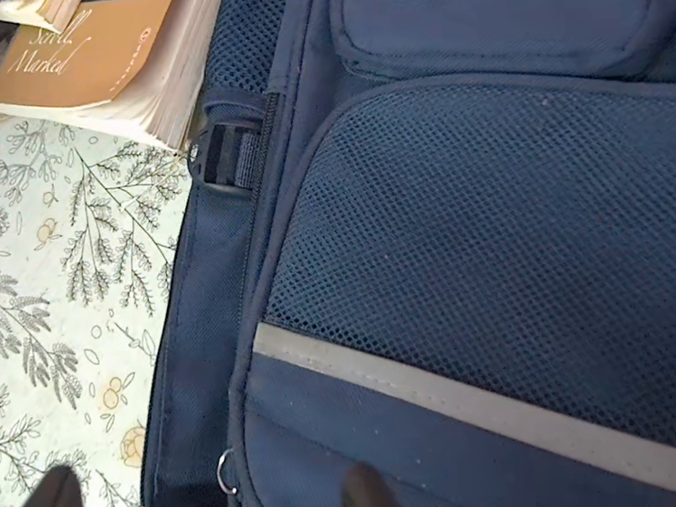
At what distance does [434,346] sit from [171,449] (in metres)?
0.113

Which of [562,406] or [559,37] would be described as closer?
[562,406]

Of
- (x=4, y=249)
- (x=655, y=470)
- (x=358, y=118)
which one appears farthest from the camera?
(x=4, y=249)

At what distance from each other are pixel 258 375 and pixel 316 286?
3.1 cm

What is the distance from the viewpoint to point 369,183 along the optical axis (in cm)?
19.5

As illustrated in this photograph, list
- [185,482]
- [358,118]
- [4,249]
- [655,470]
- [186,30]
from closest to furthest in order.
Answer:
[655,470] < [358,118] < [185,482] < [186,30] < [4,249]

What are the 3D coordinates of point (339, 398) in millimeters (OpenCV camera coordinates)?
(-2, 37, 181)

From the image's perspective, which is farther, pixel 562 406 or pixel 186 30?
pixel 186 30

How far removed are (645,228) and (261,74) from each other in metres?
0.160

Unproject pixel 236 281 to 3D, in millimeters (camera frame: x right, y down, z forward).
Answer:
(-43, 10, 250)

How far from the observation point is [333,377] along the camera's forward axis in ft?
0.600

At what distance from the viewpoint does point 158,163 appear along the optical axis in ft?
1.025

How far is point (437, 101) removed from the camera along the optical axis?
195mm

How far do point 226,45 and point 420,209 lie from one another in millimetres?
134

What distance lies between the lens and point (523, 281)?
176mm

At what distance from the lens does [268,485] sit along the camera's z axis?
0.184 m

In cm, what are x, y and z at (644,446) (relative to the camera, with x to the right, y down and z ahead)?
(6.6, 3.9, 16.1)

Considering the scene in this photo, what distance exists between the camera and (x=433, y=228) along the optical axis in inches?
7.30

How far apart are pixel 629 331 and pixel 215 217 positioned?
0.502 ft

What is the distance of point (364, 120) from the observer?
20.1 centimetres

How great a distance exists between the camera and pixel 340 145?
202mm

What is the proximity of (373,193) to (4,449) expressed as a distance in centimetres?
23.5

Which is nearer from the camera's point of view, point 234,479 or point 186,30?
point 234,479
